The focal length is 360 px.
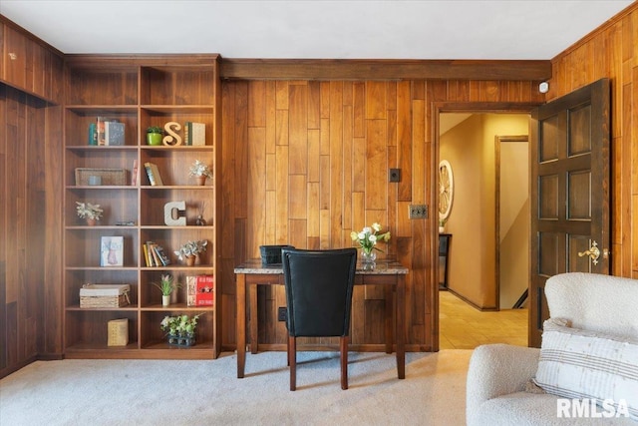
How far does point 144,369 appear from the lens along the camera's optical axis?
275cm

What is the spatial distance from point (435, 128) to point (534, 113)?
86 centimetres

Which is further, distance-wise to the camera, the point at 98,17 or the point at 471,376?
the point at 98,17

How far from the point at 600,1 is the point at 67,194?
4.05m

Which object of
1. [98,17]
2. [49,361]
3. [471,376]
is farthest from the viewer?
[49,361]

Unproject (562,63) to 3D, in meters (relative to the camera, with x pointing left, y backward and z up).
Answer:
(-1.98, -2.92, 1.21)

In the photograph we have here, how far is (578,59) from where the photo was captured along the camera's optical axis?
273 centimetres

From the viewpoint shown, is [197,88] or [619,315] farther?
[197,88]

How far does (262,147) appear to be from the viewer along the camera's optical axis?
3158 mm

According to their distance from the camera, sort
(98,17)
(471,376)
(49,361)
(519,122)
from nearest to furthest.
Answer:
(471,376) → (98,17) → (49,361) → (519,122)

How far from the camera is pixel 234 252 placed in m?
3.15

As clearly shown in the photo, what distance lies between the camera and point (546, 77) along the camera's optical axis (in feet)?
10.0

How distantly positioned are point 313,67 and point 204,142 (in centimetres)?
113

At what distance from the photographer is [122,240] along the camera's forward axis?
9.94 ft

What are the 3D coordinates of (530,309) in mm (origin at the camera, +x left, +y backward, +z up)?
(-1824, -3092, -832)

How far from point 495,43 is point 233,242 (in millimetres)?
2633

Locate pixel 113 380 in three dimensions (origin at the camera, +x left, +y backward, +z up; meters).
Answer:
(1.47, -2.57, -1.20)

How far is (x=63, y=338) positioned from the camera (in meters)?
2.94

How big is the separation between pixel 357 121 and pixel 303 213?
934 mm

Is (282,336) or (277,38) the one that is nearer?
(277,38)

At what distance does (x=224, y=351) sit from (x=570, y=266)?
111 inches

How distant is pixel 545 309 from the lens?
2.90 meters

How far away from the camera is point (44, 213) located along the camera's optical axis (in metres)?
2.94
